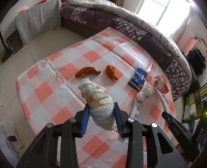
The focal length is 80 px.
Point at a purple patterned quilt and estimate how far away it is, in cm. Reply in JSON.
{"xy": [152, 35], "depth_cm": 42.5}
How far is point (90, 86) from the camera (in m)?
0.115
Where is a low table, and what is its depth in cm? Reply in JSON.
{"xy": [54, 82], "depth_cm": 22.7}
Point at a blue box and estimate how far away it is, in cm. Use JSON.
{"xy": [138, 79], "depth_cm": 28.5}
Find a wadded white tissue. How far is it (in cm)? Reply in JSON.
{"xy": [98, 99], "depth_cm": 10.5}
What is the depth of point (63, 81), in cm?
23.7
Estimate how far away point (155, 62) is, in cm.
41.8
